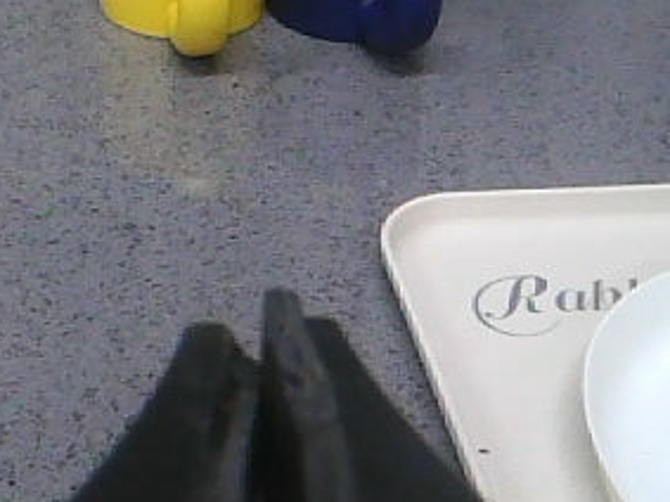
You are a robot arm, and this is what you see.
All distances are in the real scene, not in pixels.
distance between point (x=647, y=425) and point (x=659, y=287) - 51 mm
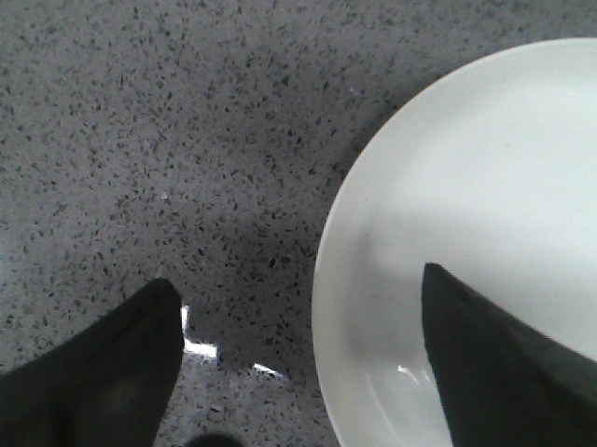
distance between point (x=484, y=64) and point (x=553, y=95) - 32 mm
